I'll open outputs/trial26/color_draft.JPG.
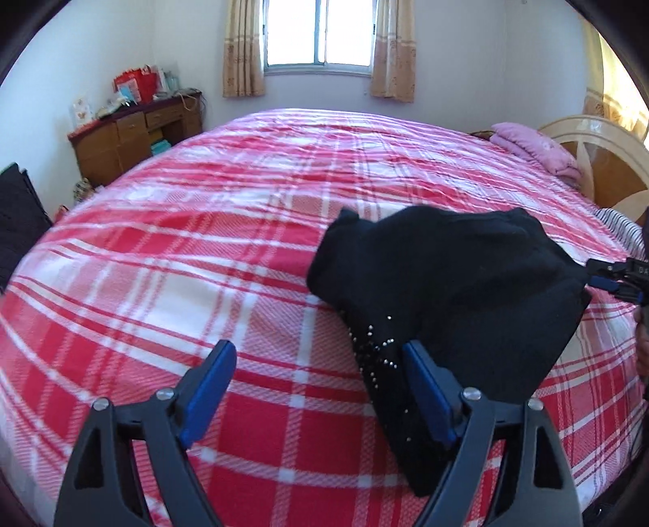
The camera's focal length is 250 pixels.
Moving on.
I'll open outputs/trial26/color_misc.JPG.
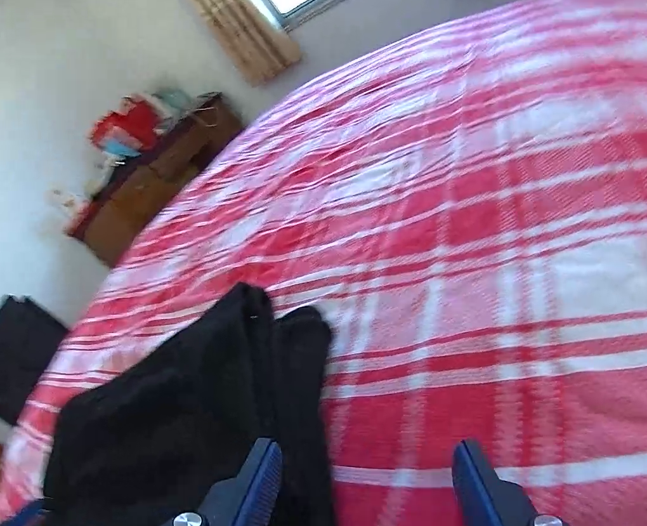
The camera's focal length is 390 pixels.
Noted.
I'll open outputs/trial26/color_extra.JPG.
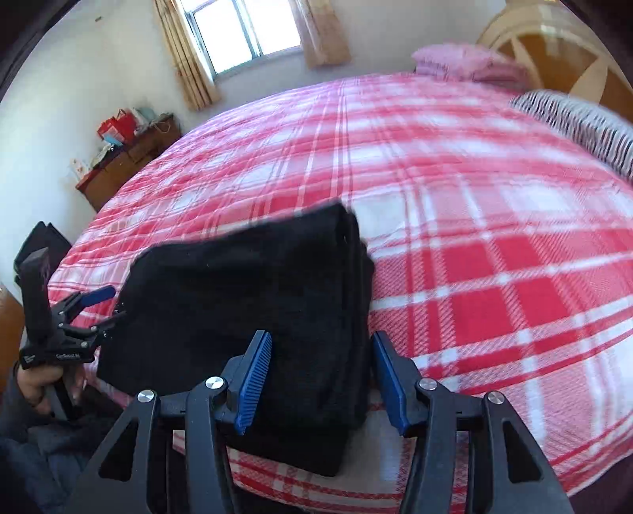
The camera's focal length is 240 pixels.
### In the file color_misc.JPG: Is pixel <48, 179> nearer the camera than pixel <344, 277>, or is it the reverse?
Going with pixel <344, 277>.

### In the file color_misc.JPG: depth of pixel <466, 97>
I'd say 13.8 in.

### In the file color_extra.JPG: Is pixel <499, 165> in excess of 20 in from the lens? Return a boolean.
false

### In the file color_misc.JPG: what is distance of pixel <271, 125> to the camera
Approximately 36.4 in.

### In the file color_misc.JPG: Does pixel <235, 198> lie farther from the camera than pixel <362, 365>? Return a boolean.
true

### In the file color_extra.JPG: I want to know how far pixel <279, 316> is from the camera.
The camera is 5.0 in from pixel <279, 316>.

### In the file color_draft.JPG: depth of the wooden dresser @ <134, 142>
Close to 44.4 in.

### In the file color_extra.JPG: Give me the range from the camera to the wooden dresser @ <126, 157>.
I'd say 57.2 in.

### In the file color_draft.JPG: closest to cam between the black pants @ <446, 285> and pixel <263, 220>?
The closer one is the black pants @ <446, 285>.

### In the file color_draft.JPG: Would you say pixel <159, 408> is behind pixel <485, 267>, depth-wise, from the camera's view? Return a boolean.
false

